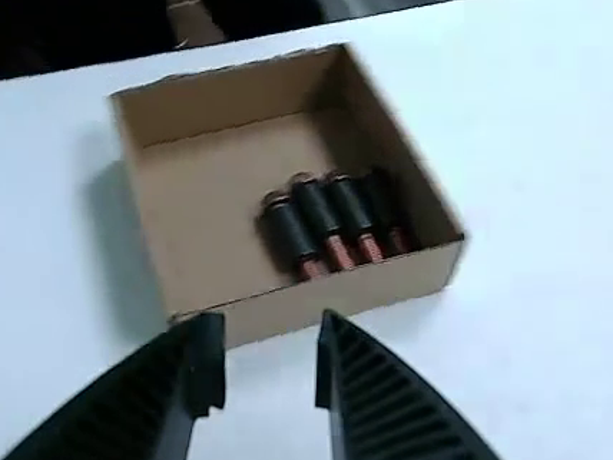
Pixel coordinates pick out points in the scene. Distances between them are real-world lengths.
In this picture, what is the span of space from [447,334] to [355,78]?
0.529 ft

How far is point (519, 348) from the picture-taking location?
34.1 centimetres

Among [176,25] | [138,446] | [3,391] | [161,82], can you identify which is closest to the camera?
[138,446]

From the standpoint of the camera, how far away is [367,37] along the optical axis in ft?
1.559

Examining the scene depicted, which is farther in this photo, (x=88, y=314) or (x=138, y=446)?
(x=88, y=314)

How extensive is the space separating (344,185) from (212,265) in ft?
0.288

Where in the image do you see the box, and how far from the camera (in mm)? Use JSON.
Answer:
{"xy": [216, 179], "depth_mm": 395}

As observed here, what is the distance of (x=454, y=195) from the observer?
0.396m

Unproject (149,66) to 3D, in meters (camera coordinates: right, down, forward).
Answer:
(-0.111, -0.116, 0.453)

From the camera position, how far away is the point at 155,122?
394mm

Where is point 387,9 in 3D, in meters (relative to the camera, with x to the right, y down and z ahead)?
(0.183, -0.504, 1.496)

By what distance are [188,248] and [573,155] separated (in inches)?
9.66

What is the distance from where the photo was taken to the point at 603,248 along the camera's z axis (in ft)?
1.240

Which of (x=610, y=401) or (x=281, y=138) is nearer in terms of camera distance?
(x=610, y=401)

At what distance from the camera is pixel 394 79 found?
45.1cm

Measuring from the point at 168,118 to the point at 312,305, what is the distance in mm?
156

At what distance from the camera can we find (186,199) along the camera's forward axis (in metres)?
0.386

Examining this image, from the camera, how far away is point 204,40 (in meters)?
1.271
